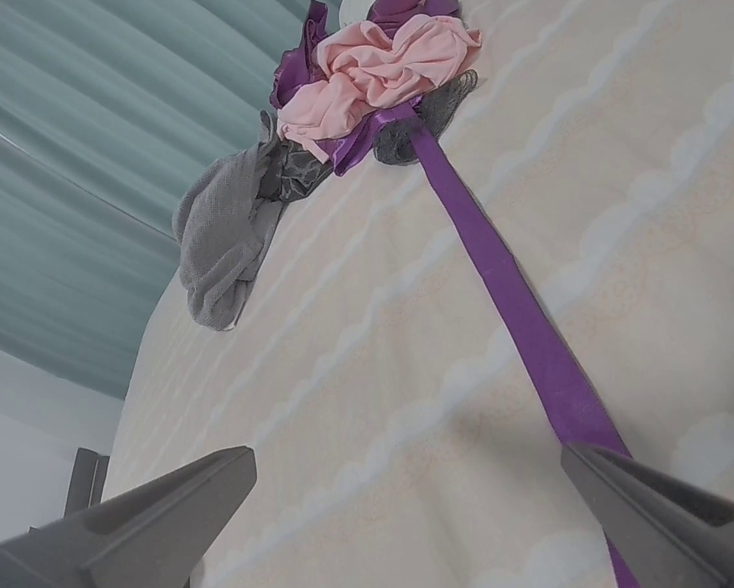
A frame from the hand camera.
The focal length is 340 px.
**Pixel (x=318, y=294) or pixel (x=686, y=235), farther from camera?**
pixel (x=318, y=294)

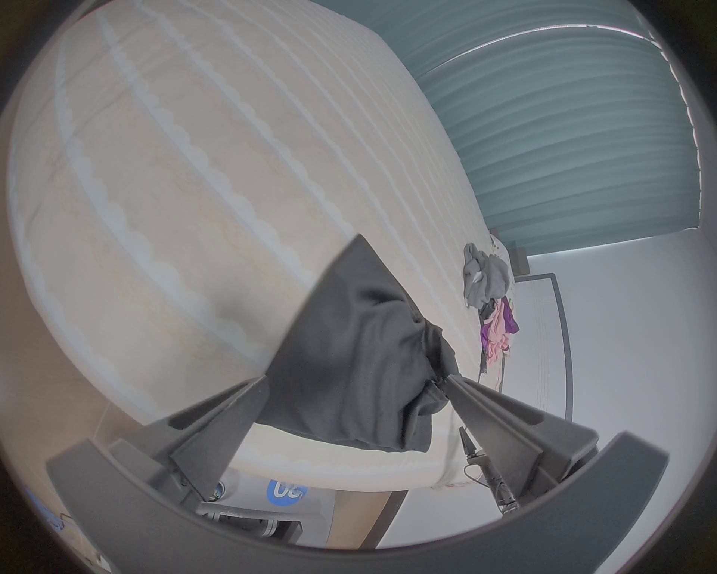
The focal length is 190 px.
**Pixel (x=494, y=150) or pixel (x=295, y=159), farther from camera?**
pixel (x=494, y=150)

